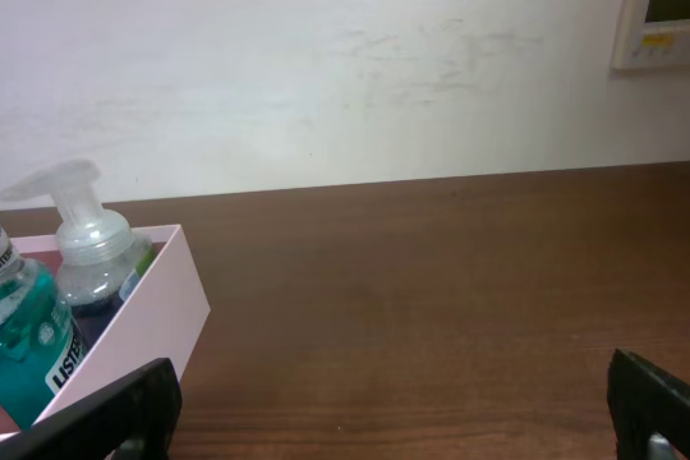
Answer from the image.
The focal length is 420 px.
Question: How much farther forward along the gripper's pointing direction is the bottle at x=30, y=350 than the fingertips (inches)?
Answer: 3.6

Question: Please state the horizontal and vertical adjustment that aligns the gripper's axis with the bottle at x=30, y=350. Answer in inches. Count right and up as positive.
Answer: [-7.0, -2.9]

